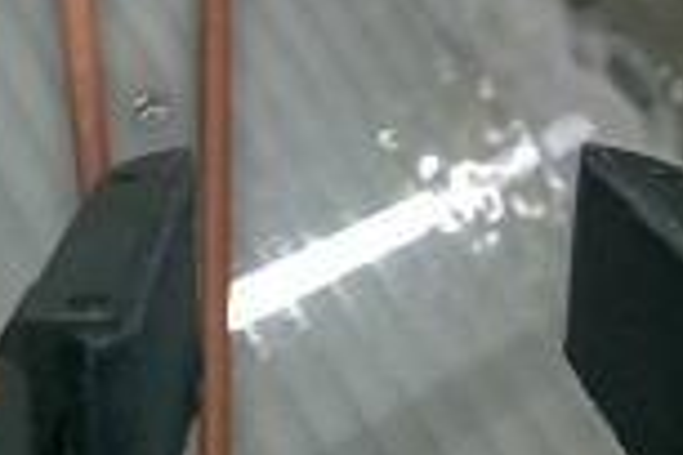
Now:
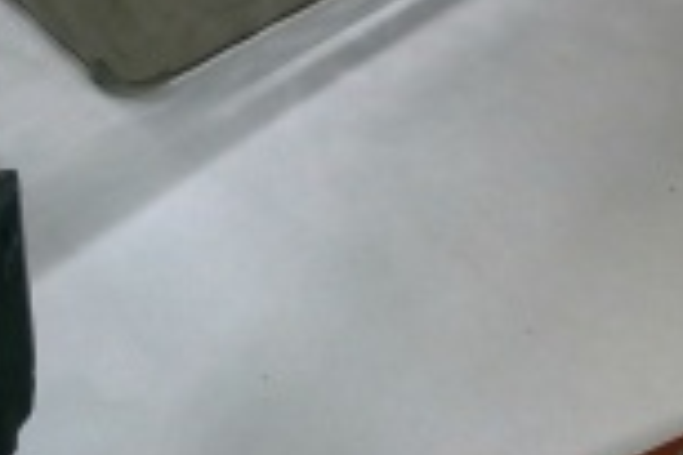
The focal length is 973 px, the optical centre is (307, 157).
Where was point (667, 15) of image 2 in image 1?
out of view
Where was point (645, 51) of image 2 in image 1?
out of view
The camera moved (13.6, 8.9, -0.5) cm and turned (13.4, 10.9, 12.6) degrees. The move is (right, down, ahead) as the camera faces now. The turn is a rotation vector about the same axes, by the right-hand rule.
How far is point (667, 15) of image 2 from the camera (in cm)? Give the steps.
Match in image 1: out of view, so can't triangulate
Depth ≈ 29.0 cm
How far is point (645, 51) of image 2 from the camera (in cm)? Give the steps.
Match in image 1: out of view, so can't triangulate
Depth ≈ 27.6 cm
